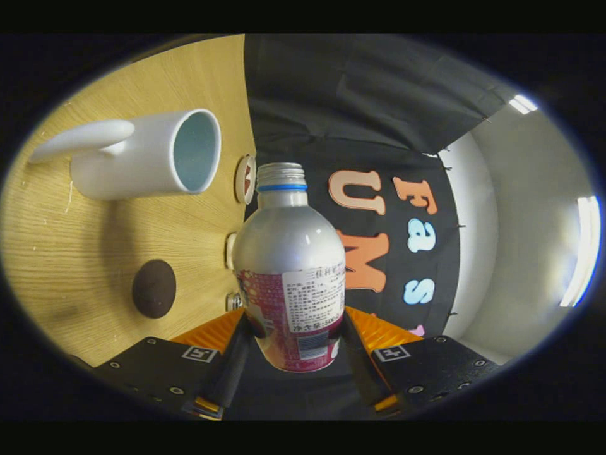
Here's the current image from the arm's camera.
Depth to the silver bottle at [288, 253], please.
9.0 centimeters
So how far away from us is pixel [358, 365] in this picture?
7.7 centimeters
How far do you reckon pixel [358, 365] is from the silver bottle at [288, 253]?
7.7 centimeters
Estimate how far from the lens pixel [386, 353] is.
6.7 centimeters
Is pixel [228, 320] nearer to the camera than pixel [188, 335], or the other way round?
pixel [188, 335]
